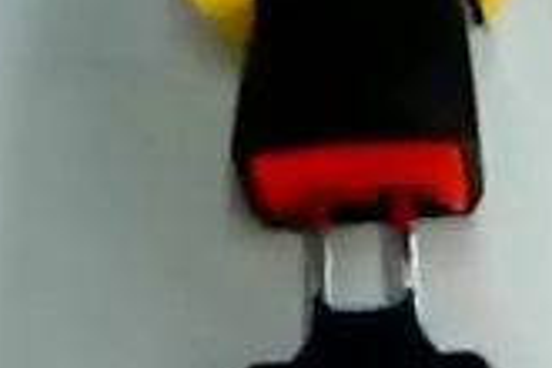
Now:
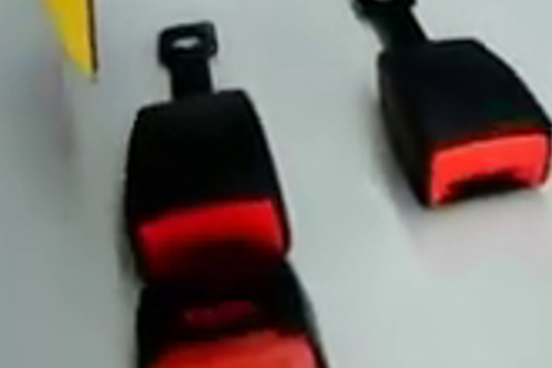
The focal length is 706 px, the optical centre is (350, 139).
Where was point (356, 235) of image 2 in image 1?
[543, 200]
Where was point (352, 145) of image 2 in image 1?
out of view
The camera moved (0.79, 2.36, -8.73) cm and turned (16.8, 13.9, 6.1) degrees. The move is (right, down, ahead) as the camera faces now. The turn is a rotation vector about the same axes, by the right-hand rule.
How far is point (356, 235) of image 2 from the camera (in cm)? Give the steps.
In image 1: (543, 200)
Lens distortion: too large to triangulate
Depth ≈ 23.8 cm
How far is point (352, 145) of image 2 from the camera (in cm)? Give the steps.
In image 1: out of view, so can't triangulate
Depth ≈ 27.3 cm
